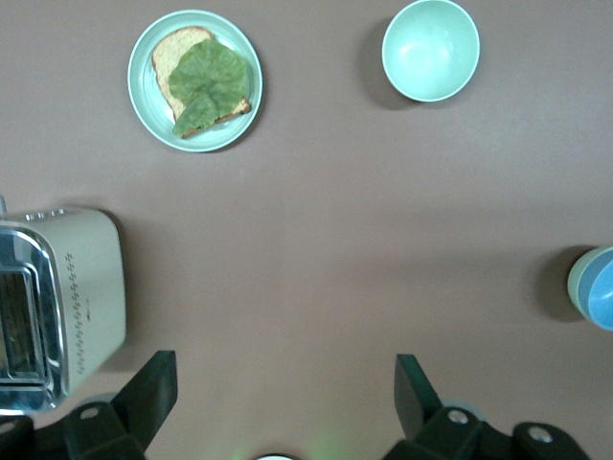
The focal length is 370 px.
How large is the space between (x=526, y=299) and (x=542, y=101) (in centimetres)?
32.6

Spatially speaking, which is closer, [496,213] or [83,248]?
[83,248]

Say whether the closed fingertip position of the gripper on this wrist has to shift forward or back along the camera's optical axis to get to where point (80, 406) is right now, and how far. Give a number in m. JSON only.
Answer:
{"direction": "back", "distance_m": 0.057}

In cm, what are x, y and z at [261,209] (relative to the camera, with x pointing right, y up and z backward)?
(-7.7, 4.0, -60.5)

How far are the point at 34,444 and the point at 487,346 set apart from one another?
0.69 m

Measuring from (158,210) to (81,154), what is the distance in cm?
14.7

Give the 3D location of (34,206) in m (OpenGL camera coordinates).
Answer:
(-0.450, 0.045, -0.602)

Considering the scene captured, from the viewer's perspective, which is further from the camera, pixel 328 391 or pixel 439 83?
pixel 328 391

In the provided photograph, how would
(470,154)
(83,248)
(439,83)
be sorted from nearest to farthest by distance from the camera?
(83,248) < (439,83) < (470,154)

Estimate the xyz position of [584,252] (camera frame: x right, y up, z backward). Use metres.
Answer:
(0.463, -0.031, -0.619)

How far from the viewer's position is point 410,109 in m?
0.58

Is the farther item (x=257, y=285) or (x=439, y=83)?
(x=257, y=285)

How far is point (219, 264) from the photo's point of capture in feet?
2.04

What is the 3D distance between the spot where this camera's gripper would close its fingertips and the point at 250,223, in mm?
460

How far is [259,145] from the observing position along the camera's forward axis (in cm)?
58.6

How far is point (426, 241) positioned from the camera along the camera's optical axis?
615 mm

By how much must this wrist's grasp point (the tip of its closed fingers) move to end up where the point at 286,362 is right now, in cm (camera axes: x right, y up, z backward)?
(-3.0, -16.5, -49.1)

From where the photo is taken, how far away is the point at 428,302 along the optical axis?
634mm

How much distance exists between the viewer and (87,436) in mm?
94

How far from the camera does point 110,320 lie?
569mm

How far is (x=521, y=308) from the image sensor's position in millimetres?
636

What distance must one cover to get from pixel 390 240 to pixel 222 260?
0.28 metres

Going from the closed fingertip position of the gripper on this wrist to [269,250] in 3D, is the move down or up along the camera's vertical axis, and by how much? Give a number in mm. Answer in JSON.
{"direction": "up", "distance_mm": 35}

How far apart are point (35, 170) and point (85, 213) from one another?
0.13 m

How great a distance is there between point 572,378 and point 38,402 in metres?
0.85

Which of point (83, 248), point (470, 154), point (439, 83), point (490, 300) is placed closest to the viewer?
point (83, 248)

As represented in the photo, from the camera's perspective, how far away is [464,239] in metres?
0.61
